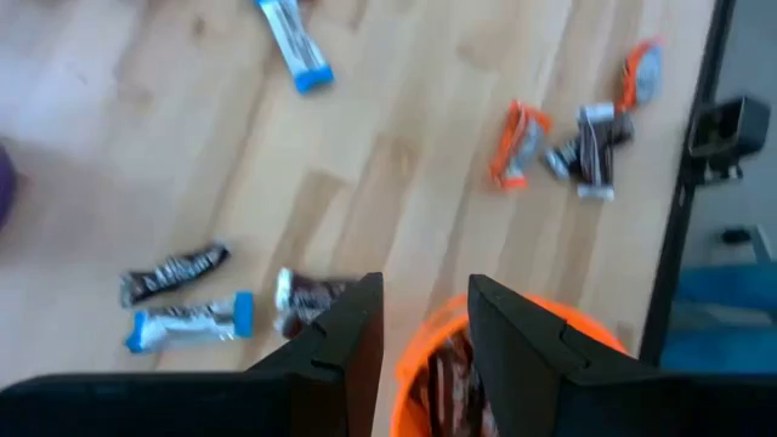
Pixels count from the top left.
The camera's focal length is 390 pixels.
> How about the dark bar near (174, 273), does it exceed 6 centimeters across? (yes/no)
No
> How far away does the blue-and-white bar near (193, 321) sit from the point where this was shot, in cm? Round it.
28 centimeters
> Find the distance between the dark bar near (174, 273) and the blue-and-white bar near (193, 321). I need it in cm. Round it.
4 centimeters
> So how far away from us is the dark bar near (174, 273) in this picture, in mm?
289 millimeters
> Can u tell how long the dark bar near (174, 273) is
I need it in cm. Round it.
8 centimeters
